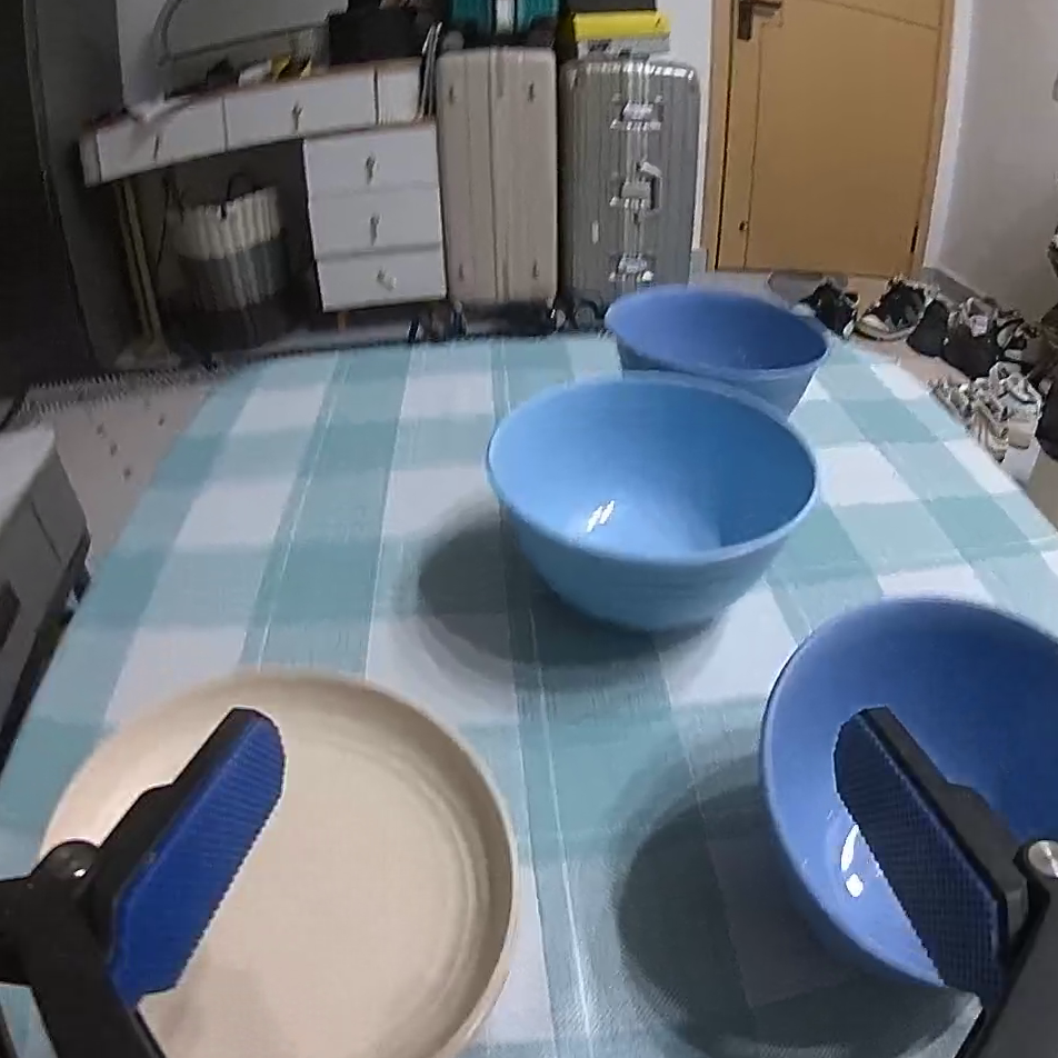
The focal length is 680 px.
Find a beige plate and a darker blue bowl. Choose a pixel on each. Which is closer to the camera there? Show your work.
Beige plate: at (351, 960), depth ≈ 20.7 cm
Darker blue bowl: at (709, 332), depth ≈ 53.7 cm
Depths: 20.7 < 53.7
Answer: beige plate
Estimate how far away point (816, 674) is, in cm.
23.1
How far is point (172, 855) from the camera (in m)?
0.07
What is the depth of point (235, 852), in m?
0.08
